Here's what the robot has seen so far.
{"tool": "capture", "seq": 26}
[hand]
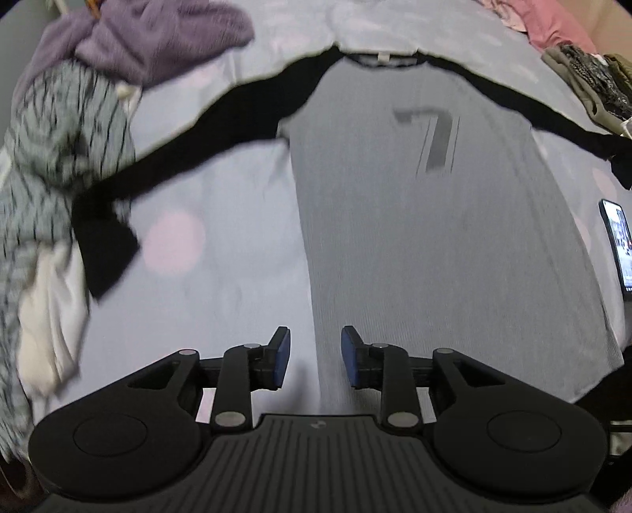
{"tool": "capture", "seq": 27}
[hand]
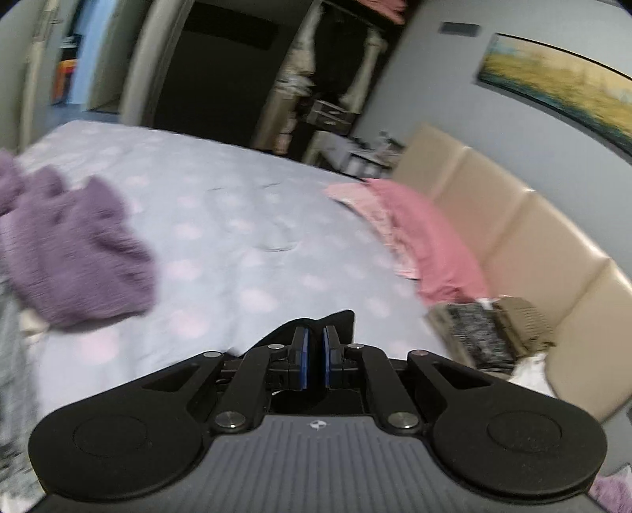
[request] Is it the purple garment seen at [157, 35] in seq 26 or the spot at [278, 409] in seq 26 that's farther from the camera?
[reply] The purple garment seen at [157, 35] in seq 26 is further away.
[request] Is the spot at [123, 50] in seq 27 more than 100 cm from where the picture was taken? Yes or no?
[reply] yes
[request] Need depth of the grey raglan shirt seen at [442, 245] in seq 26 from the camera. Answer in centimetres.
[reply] Its depth is about 26.4 cm.
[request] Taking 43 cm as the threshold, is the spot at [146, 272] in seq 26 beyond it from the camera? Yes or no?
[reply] no
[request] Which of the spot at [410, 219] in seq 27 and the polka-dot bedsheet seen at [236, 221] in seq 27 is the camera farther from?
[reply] I think the spot at [410, 219] in seq 27.
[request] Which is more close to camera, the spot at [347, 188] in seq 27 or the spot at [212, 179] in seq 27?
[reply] The spot at [212, 179] in seq 27.
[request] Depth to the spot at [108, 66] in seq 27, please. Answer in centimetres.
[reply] It's 207.1 cm away.
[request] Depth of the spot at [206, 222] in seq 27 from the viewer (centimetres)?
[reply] Roughly 77.6 cm.
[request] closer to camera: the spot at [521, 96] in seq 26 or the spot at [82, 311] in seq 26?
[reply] The spot at [82, 311] in seq 26 is in front.
